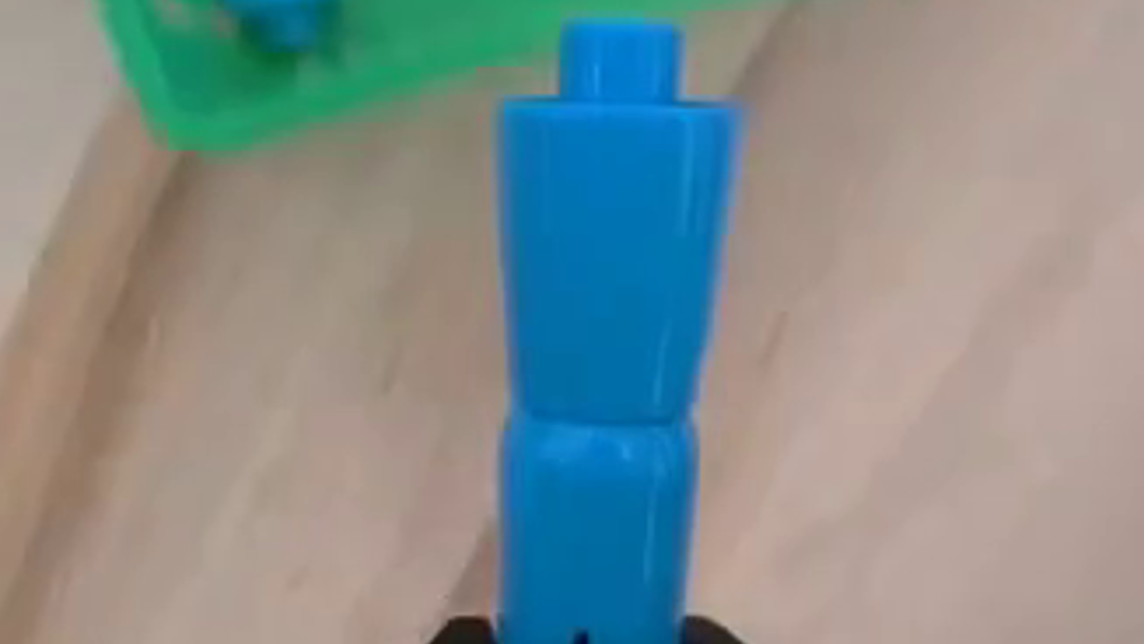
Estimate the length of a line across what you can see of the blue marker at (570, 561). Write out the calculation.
Physical size ≈ 1.5 cm
Opposite edges: (502, 561), (687, 562)
Apparent size = √((687 − 502)² + (562 − 561)²) = 185 px
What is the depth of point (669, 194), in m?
0.079
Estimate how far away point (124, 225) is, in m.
0.195
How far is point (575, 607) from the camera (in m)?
0.089
